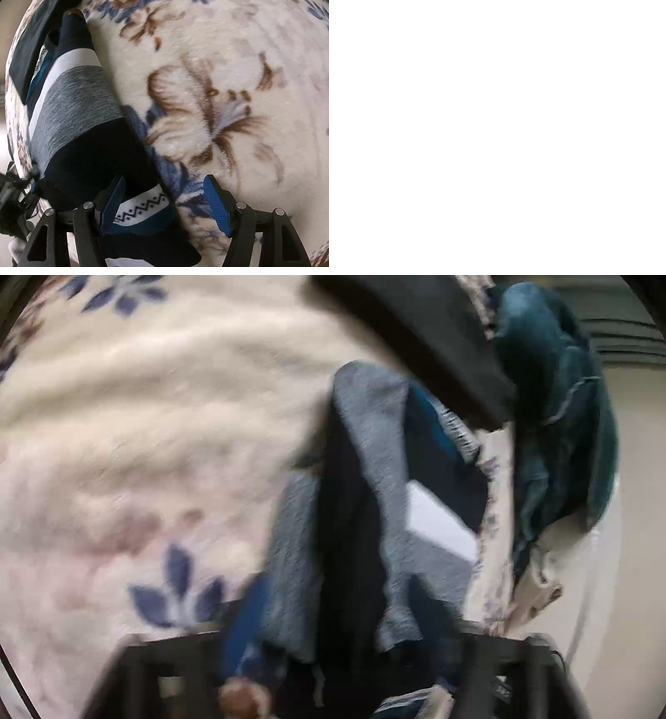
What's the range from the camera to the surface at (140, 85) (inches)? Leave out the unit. 5.9
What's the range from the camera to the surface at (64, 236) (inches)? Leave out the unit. 2.2
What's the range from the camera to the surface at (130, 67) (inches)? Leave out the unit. 6.0
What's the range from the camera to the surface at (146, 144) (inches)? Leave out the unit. 6.2
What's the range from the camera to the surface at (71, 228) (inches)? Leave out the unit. 2.3
